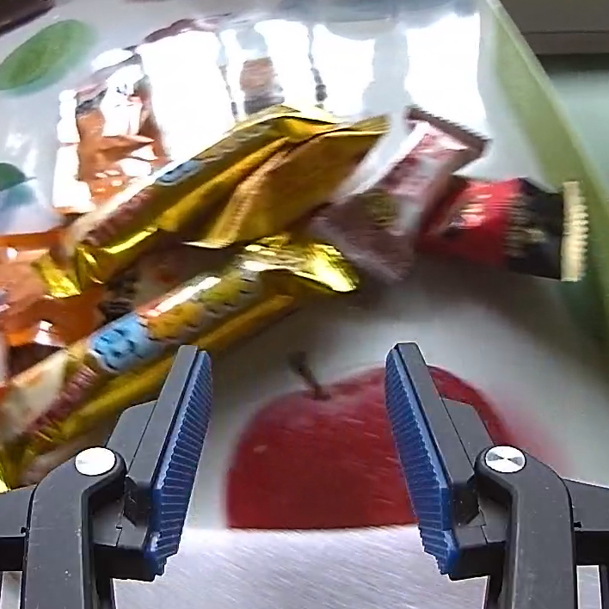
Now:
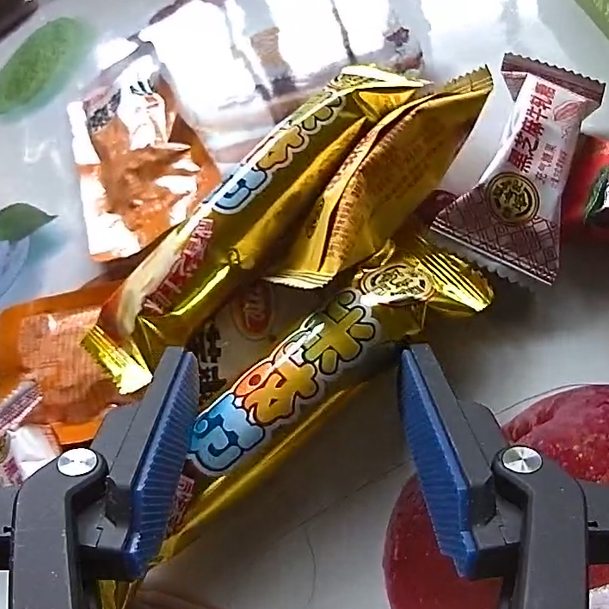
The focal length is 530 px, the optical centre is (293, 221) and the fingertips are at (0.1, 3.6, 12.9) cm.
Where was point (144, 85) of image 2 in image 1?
[128, 88]
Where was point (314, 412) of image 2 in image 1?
[199, 338]
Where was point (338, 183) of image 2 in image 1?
[251, 180]
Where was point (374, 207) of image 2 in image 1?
[274, 202]
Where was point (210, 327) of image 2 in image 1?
[132, 272]
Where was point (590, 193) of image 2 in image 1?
[448, 215]
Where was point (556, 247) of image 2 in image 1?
[410, 251]
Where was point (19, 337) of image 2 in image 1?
out of view
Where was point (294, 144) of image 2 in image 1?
[226, 146]
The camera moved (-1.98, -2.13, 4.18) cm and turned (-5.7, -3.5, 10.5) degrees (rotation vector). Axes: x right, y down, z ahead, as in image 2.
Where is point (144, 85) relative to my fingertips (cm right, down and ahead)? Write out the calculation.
Same point in image 1: (128, 88)
Lens distortion: small
Without the rotation = (128, 88) rotated by (5.7, 3.5, -10.5) degrees = (132, 64)
Parallax in y = 64 − 85 = -21 px
Pixels from centre = 64 − 221 = -157 px
Depth = (focal length × move down − pixels from centre × move ahead) / parallax = (530 × (-2.13) − (-157) × 4.18) / (-21) = (-1128.9 − (-656.26)) / (-21) = -472.64 / (-21) = 22.5 cm
Right of the camera ≈ -6.7 cm
Down from the camera ≈ -6.1 cm
Offset = (right, down, depth) − fingertips = (-6.7, -6.1, 22.5) − (0.1, 3.6, 12.9) = (-6.8, -9.7, 9.6) cm
Between the fingers? no
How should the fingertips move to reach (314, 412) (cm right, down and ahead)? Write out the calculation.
Same point in image 1: (199, 338)
Lens distortion: small
Without the rotation = (199, 338) rotated by (5.7, 3.5, -10.5) degrees = (251, 295)
Parallax in y = 295 − 412 = -117 px
Pixels from centre = 295 − 221 = 74 px
Depth = (focal length × move down − pixels from centre × move ahead) / parallax = (530 × (-2.13) − 74 × 4.18) / (-117) = (-1128.9 − 309.32) / (-117) = -1438.22 / (-117) = 12.3 cm
Right of the camera ≈ 0.5 cm
Down from the camera ≈ 4.7 cm
Offset = (right, down, depth) − fingertips = (0.5, 4.7, 12.3) − (0.1, 3.6, 12.9) = (0.4, 1.1, -0.6) cm
Between the fingers? yes
